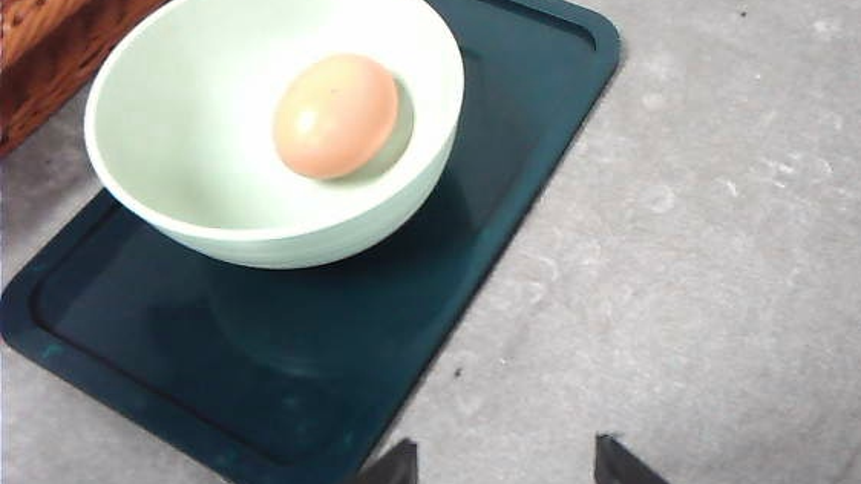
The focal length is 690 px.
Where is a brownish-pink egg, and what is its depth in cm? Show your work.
Pixel: (336, 115)
Edges: (286, 165), (383, 67)
Span in pixels = √((383 − 286)² + (165 − 67)²) = 138 px
True span ≈ 5.5 cm
Depth = focal length × true span ÷ span in pixels = 690 × 5.5 ÷ 138 = 27.5 cm
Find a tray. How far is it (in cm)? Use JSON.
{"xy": [507, 97], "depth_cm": 32.2}
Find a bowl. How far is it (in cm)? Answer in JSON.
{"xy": [199, 190], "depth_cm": 27.0}
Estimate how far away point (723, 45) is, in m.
0.341
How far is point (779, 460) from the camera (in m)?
0.245
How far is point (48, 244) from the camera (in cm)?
28.2
